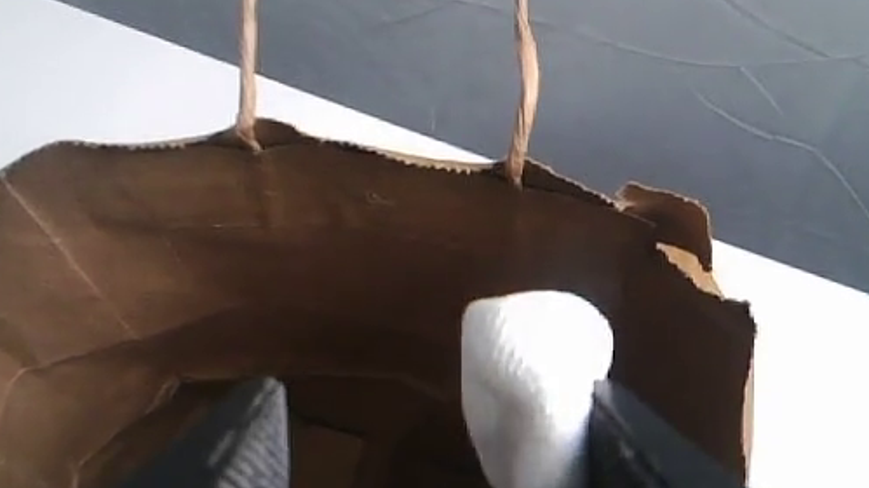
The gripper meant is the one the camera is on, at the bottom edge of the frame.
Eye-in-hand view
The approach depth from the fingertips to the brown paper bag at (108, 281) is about 159 mm.
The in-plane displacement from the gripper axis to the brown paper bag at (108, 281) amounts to 100 mm to the left and 35 mm down.
